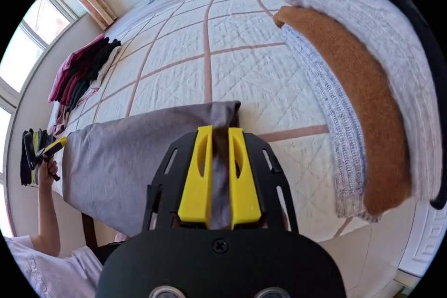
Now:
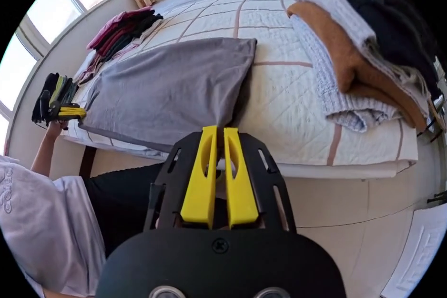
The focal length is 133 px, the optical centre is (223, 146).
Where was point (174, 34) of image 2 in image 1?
[132, 73]
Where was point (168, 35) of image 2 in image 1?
[126, 74]
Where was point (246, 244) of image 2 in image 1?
on the gripper
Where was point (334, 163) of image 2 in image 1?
[340, 232]
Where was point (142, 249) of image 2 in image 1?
on the gripper
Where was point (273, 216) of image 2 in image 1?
on the gripper
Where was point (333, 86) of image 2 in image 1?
[356, 186]
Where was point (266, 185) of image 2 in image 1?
on the gripper
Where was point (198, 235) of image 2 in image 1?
on the gripper
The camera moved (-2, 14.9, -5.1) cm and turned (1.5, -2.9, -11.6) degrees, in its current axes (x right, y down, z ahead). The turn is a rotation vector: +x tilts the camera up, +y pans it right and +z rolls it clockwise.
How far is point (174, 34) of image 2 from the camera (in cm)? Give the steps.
Same point in image 1: (132, 73)
Lens distortion: too large to triangulate
Depth ≈ 34.8 cm
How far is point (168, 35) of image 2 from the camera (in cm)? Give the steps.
Same point in image 1: (126, 74)
Lens distortion: too large to triangulate
Depth ≈ 35.8 cm
